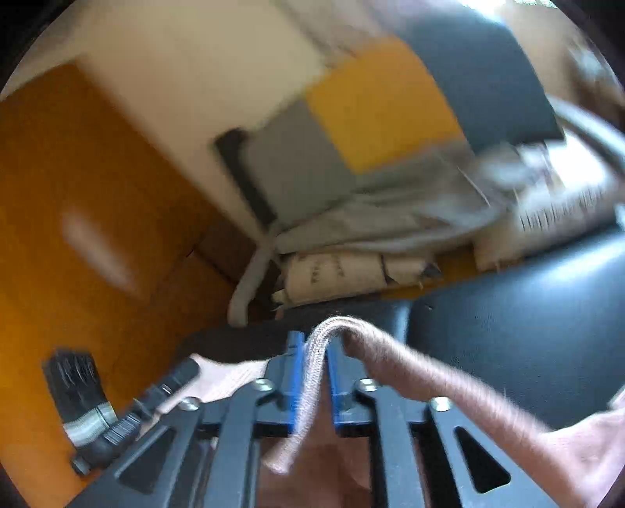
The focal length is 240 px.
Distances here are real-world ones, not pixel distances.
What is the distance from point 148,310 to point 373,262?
1.04 meters

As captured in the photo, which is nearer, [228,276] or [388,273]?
[388,273]

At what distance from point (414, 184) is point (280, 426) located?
672 millimetres

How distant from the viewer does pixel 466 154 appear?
0.53m

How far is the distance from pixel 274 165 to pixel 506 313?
912 mm

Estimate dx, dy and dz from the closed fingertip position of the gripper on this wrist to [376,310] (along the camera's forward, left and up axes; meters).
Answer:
(0.233, -0.098, -0.022)

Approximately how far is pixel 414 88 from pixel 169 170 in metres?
1.32

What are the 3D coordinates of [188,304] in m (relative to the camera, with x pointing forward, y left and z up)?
(1.129, 0.642, -0.164)

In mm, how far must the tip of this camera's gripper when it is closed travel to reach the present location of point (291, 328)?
348

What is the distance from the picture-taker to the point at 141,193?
39.77 inches

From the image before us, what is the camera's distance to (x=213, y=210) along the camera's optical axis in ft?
4.47

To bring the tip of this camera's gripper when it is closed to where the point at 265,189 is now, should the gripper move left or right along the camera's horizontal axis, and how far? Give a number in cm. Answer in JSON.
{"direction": "left", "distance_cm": 20.4}

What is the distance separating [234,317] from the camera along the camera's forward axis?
29.49 inches

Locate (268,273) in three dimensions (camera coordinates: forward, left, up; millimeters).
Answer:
(882, 162, -3)

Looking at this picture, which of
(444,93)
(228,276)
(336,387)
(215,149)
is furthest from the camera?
(228,276)

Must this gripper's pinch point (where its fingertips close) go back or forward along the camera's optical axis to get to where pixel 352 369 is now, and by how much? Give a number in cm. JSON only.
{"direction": "back", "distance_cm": 3.8}

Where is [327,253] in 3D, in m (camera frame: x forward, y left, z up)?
(0.712, -0.043, 0.056)

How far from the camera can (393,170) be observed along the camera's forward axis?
2.038 ft

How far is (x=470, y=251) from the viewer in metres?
0.48

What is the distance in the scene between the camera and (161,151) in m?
1.13

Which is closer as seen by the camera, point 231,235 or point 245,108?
point 245,108

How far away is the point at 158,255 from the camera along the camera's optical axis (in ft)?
3.47

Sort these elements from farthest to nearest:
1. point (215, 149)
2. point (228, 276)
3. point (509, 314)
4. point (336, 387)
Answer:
point (228, 276)
point (215, 149)
point (509, 314)
point (336, 387)

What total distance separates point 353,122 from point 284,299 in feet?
2.03

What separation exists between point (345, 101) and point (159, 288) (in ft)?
3.75

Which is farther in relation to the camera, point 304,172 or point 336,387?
point 304,172

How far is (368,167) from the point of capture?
70.4cm
